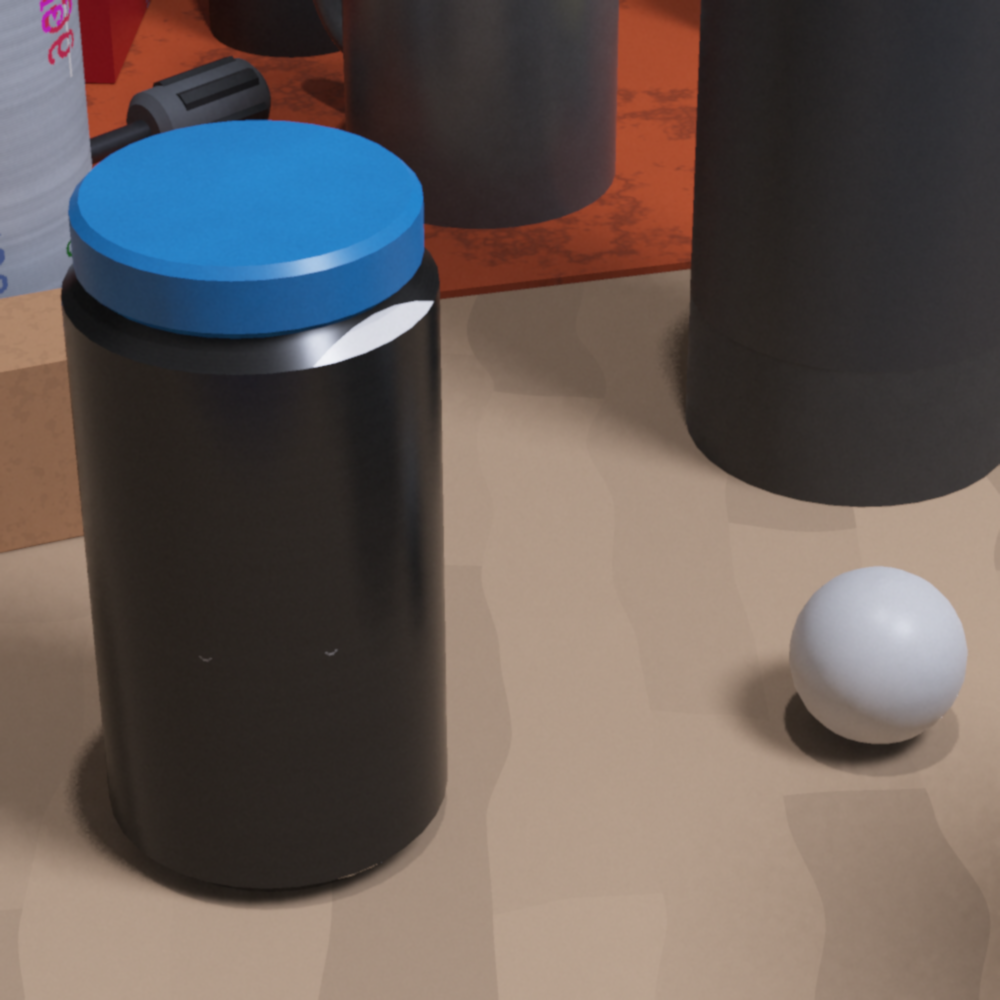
**Depth reading at the spot at pixel (330, 293)?**
~517 mm

**what's the real distance the jar @ (261, 498) to the ball @ (878, 655)**
~154 mm

**Would you say the jar @ (261, 498) sits under 1000 mm away from the camera? Yes or no?**
yes

